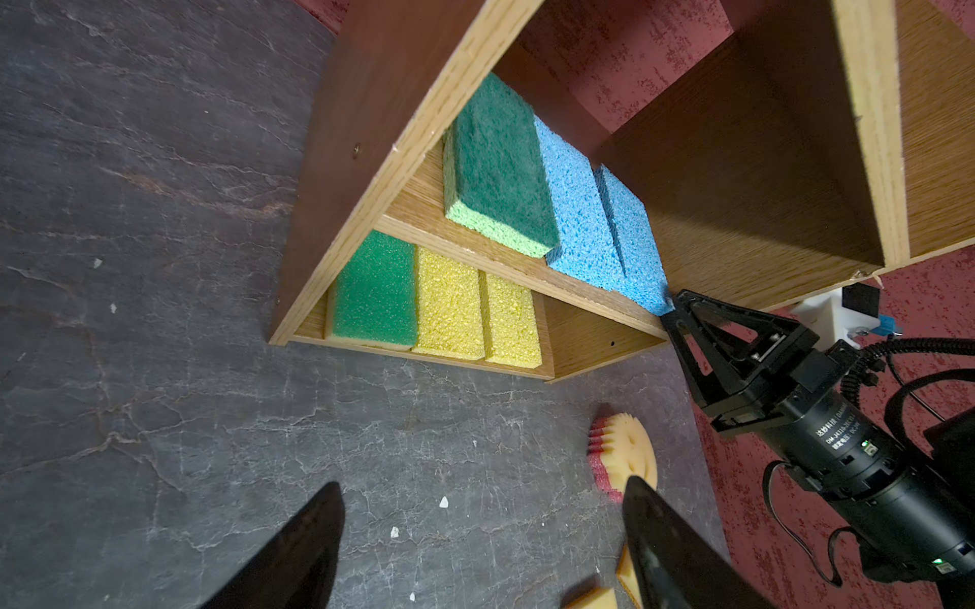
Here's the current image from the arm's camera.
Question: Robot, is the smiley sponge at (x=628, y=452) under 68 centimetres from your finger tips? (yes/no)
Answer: yes

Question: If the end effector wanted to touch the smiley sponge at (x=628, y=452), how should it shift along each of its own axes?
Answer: right by 19.0 centimetres, down by 27.2 centimetres and forward by 25.0 centimetres

